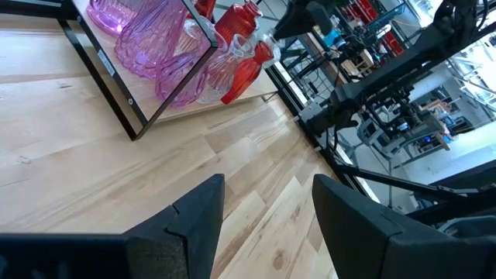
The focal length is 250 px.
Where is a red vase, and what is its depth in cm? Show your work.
Pixel: (249, 70)
Edge pixels: (222, 101), (269, 46)
Apparent span = √((269 − 222)² + (101 − 46)²) = 72 px
Real span ≈ 11.8 cm
Distance from the camera = focal length × real span ÷ apparent span = 250 × 11.8 ÷ 72 = 41.0 cm
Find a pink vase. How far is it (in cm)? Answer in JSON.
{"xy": [149, 38], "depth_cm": 30.3}
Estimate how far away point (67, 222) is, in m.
0.23
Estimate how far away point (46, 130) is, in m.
0.26
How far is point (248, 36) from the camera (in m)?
0.40
